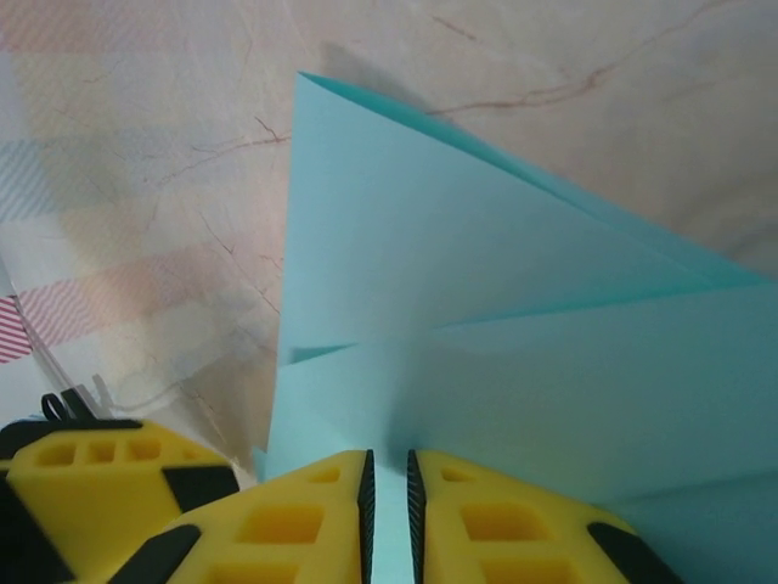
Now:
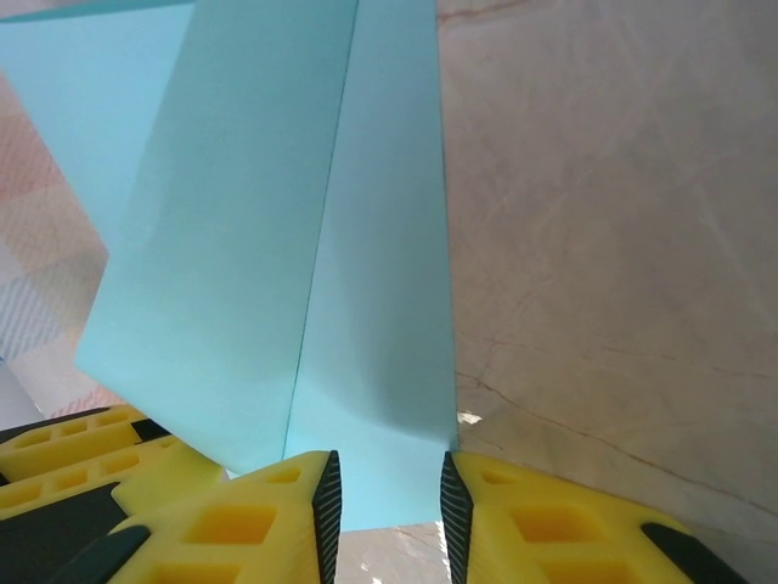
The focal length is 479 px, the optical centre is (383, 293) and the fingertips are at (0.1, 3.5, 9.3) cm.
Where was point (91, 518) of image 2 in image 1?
out of view
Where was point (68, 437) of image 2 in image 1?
[96, 466]
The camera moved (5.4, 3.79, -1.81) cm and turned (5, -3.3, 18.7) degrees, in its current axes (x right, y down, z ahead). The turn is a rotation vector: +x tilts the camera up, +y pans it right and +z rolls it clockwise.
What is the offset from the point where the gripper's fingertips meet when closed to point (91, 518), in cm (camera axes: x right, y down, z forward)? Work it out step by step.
In image 1: out of view, so can't triangulate
Depth ≈ 12.1 cm
Right of the camera ≈ -7.5 cm
Down from the camera ≈ 5.8 cm
Offset = (right, down, depth) - fingertips = (-7.5, 5.8, 12.1) - (0.1, 3.5, 9.3) = (-7.6, 2.3, 2.8) cm
Between the fingers? no
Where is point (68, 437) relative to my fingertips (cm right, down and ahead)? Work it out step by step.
In image 1: (96, 466)
Lens distortion: small
Corrected for the turn = (96, 466) rotated by (-5, 3.3, -18.7) degrees = (198, 590)
Shift in y = 590 - 437 = 153 px
Pixels from centre = 590 - 293 = 297 px
Depth = (focal length * move down - pixels from centre * move ahead) / shift = (479 * 3.79 - 297 * (-1.81)) / 153 = (1815.41 - (-537.57)) / 153 = 2352.98 / 153 = 15.4 cm
Right of the camera = (x - centre x) * depth / focal length = (68 - 383) * 15.4 / 479 = -10.1 cm
Down from the camera = (y - centre y) * depth / focal length = (437 - 293) * 15.4 / 479 = 4.6 cm
Offset = (right, down, depth) - fingertips = (-10.1, 4.6, 15.4) - (0.1, 3.5, 9.3) = (-10.2, 1.1, 6.1) cm
Between the fingers? no
